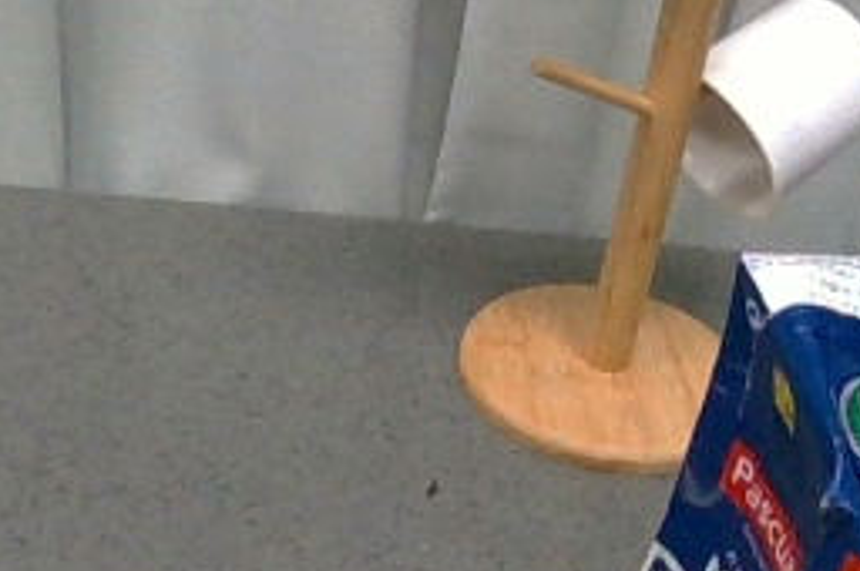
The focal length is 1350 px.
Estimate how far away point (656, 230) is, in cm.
55.6
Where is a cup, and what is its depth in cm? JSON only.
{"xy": [794, 82], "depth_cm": 52.0}
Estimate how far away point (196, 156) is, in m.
0.721
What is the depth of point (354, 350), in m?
0.619
